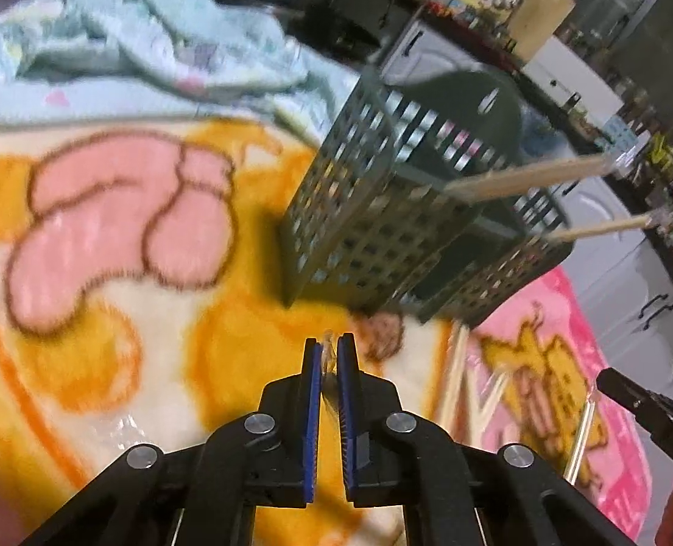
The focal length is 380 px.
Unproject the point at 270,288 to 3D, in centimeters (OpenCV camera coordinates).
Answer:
(-3.8, 0.9, 21.7)

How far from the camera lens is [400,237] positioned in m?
0.19

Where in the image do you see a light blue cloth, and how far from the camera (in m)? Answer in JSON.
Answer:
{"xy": [129, 52], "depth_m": 0.239}

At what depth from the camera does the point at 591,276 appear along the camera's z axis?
1281 mm

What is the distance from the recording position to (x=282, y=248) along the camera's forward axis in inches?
9.46

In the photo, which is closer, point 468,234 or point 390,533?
point 390,533

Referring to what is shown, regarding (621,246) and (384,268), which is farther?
(621,246)

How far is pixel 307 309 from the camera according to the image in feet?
0.73

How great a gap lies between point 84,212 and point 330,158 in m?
0.14

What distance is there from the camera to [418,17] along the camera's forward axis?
116.4cm

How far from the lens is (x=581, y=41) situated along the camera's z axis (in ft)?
4.30

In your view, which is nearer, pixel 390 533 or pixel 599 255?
pixel 390 533

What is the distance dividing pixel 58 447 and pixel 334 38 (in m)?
1.31

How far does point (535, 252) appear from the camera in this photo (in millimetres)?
226

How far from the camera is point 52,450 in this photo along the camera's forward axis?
10.5cm

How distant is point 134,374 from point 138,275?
5.4cm

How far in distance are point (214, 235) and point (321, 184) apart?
0.236ft

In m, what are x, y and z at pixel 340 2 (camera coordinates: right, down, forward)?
(0.028, -1.115, 1.260)
